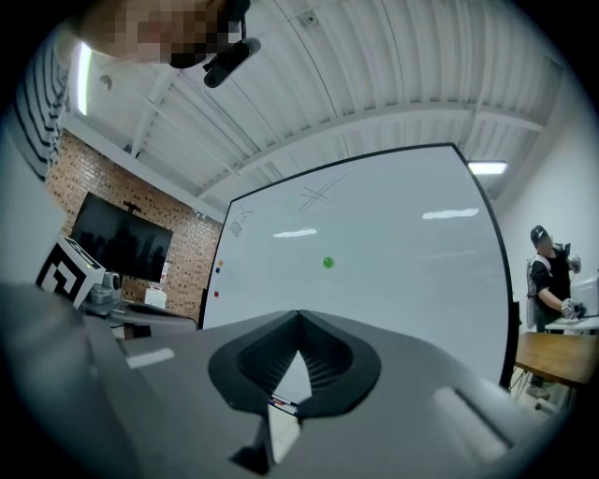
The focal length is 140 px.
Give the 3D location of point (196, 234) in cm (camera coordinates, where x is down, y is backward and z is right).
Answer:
(-7.8, -229.9, -196.3)

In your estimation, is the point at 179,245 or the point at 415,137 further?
the point at 179,245

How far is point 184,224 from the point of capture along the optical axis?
213.0 centimetres

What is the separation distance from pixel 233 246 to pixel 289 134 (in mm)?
1620

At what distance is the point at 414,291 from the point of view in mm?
284

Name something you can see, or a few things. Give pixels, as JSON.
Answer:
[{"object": "person", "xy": [547, 272]}]

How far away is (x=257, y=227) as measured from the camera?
0.64 metres

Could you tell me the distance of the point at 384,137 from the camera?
4.792ft

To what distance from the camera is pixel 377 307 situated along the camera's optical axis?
313 mm

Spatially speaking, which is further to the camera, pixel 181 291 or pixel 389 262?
pixel 181 291

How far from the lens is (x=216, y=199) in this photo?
254.2 cm

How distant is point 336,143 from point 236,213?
1640mm

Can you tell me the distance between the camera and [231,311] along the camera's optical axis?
53.1 cm

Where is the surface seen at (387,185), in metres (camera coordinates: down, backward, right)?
(-0.178, -0.417, 0.293)

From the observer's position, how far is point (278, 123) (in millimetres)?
1416

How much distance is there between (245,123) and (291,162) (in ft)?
2.72

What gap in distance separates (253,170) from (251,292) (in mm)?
2030

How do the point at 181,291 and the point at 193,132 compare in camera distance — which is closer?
the point at 193,132
